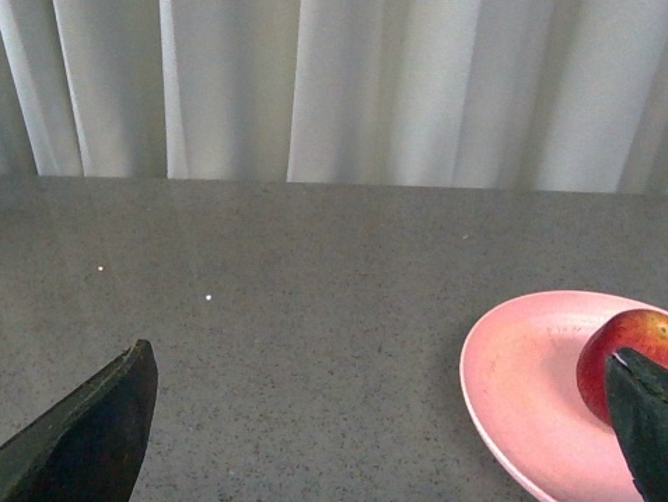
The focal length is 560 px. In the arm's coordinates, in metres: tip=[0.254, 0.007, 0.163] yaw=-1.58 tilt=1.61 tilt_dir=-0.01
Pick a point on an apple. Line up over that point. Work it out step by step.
Apple: at (656, 335)
Spot straight below the gripper: below the picture
Error right in the picture: about 0.209 m
Error up in the picture: about 0.208 m
Picture right, in the arm's axes = (cos(yaw), sin(yaw)) = (cos(-1.58), sin(-1.58)) = (-0.009, -1.000)
Picture up, in the arm's axes = (-sin(yaw), cos(yaw)) = (1.000, -0.009)
Move = error right * picture right + error up * picture up = 0.209 * (-0.009, -1.000) + 0.208 * (1.000, -0.009) = (0.206, -0.211) m
Target = tip + move = (0.254, 0.007) + (0.206, -0.211) = (0.460, -0.204) m
Length of the move = sqrt(0.206^2 + (-0.211)^2) = 0.295 m
Already lined up (within 0.02 m)? 0.295 >= 0.02, so no
